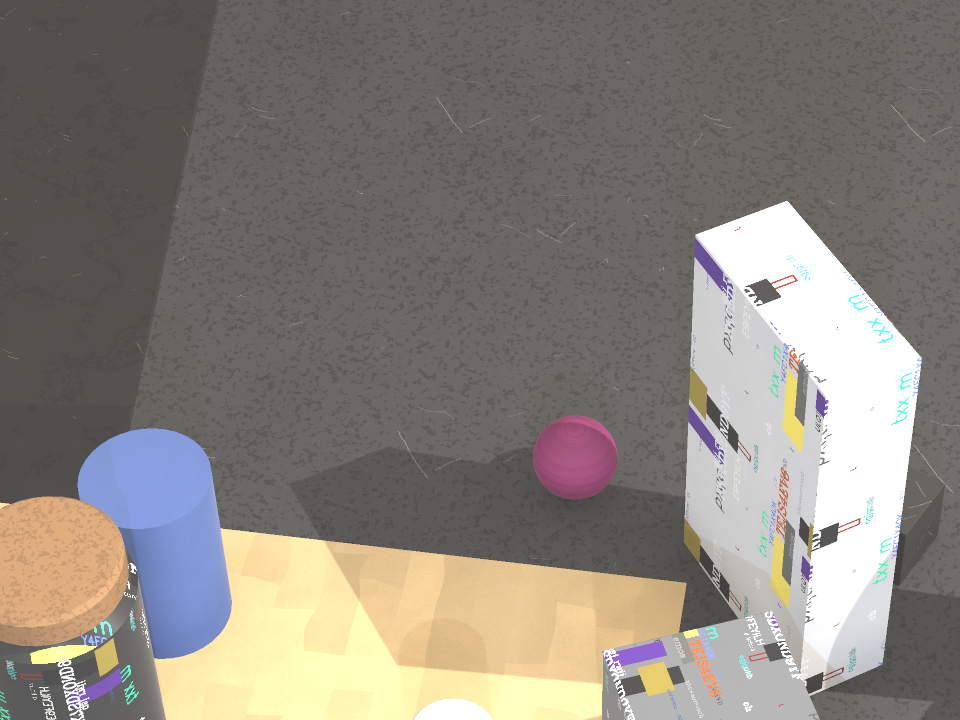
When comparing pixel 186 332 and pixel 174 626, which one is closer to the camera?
pixel 174 626

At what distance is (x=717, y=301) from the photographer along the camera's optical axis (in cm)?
100.9

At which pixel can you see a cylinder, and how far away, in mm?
(165, 532), 1047 mm

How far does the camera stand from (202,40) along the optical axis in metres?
2.654

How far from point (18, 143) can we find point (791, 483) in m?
1.669

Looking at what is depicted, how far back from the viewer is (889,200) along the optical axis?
4.207ft

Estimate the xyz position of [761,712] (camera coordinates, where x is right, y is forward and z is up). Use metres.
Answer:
(0.104, 0.983, -0.131)

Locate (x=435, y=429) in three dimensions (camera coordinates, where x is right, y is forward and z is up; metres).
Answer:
(-0.020, 1.188, -0.031)

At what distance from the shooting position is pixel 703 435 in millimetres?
1071

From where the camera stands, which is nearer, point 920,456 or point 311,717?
point 311,717

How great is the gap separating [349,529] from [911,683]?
0.249 meters

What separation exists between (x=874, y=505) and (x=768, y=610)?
0.086 m

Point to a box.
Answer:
[797,441]

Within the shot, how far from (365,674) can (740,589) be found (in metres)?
0.159

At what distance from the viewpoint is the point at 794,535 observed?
1.019 meters

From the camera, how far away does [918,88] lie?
4.393ft

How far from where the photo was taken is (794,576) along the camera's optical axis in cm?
103.3

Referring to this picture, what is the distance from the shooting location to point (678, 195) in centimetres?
128.9

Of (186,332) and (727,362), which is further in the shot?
(186,332)
